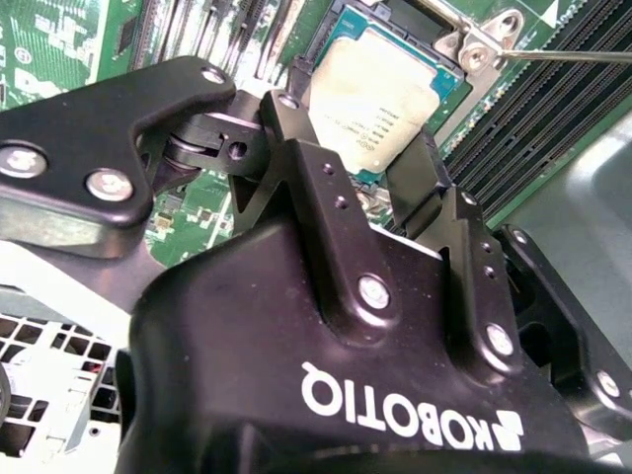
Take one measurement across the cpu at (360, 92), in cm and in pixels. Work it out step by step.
Physical size: about 4.2 cm
Opposite edges: (320, 62), (416, 133)
Size in pixels = sqrt((416 - 320)^2 + (133 - 62)^2) = 119 px
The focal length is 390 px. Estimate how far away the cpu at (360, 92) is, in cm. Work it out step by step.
Depth = focal length * physical size / size in pixels = 390 * 4.2 / 119 = 13.8 cm
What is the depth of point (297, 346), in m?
0.066
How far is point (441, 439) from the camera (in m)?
0.067
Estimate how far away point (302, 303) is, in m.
0.073
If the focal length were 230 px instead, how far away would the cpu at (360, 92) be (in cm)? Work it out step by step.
Depth = focal length * physical size / size in pixels = 230 * 4.2 / 119 = 8.1 cm
